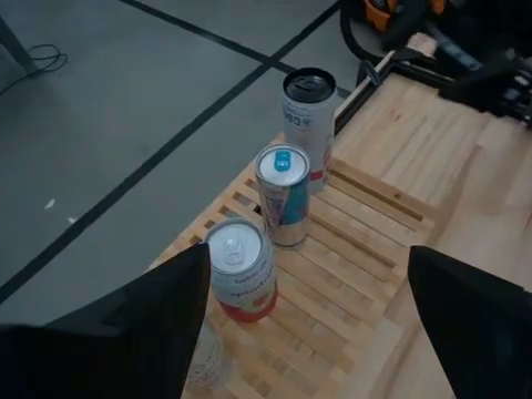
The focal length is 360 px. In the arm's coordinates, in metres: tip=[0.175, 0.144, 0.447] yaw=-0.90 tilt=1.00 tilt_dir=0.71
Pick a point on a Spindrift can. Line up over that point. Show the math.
Spindrift can: at (309, 83)
Going straight down, the gripper lands: below the picture
Offset right in the picture ≈ 0.006 m
Offset up in the picture ≈ 0.265 m
Picture right, in the arm's axes = (cos(yaw), sin(yaw)) = (cos(-0.90), sin(-0.90)) = (0.622, -0.783)
Picture up, in the arm's axes = (-sin(yaw), cos(yaw)) = (0.783, 0.622)
Move = offset right × picture right + offset up × picture up = 0.006 × (0.622, -0.783) + 0.265 × (0.783, 0.622) = (0.211, 0.160) m
Goal = tip + move = (0.175, 0.144) + (0.211, 0.160) = (0.386, 0.304) m
Length of the move = √(0.211² + 0.160²) = 0.265 m
Lined up already (within 0.02 m)? 0.265 ≥ 0.02, so no
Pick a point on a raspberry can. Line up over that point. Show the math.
Raspberry can: at (241, 245)
Going straight down, the gripper lands: below the picture
Offset right in the picture ≈ -0.060 m
Offset up in the picture ≈ 0.103 m
Picture right, in the arm's axes = (cos(yaw), sin(yaw)) = (cos(-0.90), sin(-0.90)) = (0.622, -0.783)
Picture up, in the arm's axes = (-sin(yaw), cos(yaw)) = (0.783, 0.622)
Move = offset right × picture right + offset up × picture up = -0.060 × (0.622, -0.783) + 0.103 × (0.783, 0.622) = (0.043, 0.111) m
Goal = tip + move = (0.175, 0.144) + (0.043, 0.111) = (0.218, 0.255) m
Length of the move = √(0.043² + 0.111²) = 0.119 m
Lined up already (within 0.02 m)? 0.119 ≥ 0.02, so no
